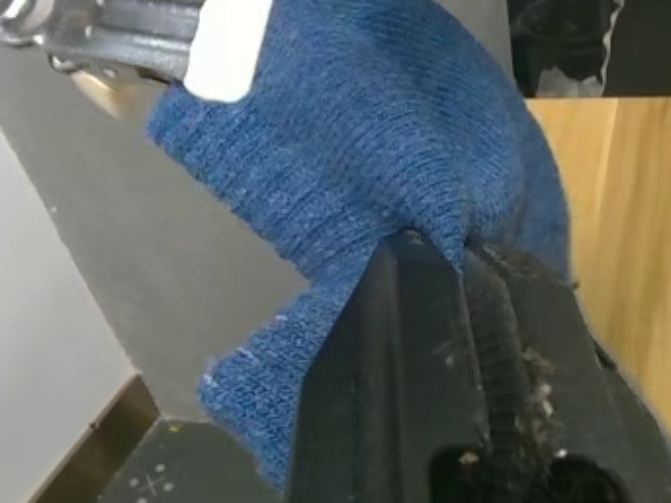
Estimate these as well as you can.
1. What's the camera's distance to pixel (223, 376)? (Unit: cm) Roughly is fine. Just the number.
11
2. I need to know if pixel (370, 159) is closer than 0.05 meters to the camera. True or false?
false
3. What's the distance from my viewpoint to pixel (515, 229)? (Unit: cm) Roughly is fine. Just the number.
11
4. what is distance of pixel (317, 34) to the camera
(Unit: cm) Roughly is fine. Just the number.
11
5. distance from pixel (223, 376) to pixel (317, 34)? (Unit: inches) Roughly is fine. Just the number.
2
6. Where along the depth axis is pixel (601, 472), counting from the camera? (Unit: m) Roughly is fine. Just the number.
0.06
